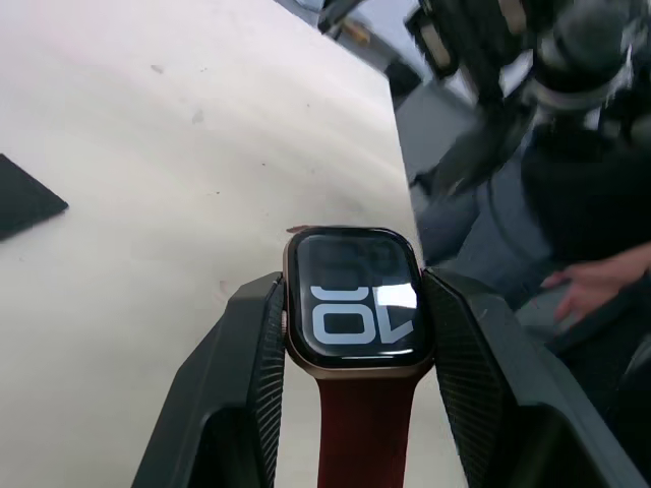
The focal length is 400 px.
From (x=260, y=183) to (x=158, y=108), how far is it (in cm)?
8.4

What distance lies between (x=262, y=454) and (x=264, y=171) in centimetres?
22.8

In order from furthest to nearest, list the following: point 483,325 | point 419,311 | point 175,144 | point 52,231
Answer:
point 175,144 → point 52,231 → point 419,311 → point 483,325

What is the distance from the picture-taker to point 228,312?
78 mm

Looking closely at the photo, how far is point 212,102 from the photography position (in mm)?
296

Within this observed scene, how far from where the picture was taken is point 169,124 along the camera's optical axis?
25.6 centimetres

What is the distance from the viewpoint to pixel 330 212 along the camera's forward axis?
0.27 m

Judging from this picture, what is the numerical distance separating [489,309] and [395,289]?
0.03m

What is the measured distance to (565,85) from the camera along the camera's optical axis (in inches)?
10.86

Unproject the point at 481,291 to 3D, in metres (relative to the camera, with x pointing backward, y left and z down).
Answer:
(-0.082, -0.033, 0.010)

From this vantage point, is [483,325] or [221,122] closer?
[483,325]

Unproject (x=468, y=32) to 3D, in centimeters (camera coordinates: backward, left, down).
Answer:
(-17.3, -6.4, -9.3)

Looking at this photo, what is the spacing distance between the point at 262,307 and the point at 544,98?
28.9 cm

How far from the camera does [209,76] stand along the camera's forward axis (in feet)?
1.04

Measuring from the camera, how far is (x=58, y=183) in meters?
0.19

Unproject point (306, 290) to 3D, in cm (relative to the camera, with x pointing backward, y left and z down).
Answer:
(-9.5, 0.4, 1.1)

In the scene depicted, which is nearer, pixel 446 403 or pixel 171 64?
pixel 446 403

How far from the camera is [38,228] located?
0.17 m

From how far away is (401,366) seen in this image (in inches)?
3.30

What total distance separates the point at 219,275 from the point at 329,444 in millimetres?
125

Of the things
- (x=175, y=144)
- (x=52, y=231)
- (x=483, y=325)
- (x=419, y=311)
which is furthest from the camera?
(x=175, y=144)

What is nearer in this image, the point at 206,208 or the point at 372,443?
the point at 372,443

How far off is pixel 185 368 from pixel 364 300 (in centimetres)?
4.4
